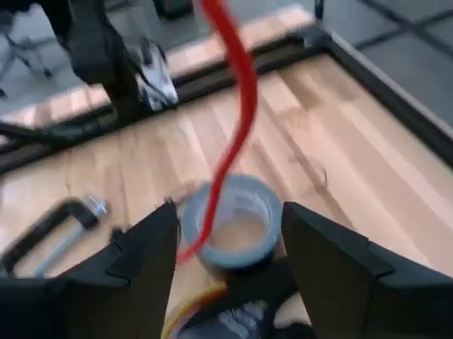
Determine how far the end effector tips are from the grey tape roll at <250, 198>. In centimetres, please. 24.3cm from the fingertips.
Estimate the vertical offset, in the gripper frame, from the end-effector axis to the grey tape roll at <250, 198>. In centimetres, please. The gripper should go 9.9cm down.
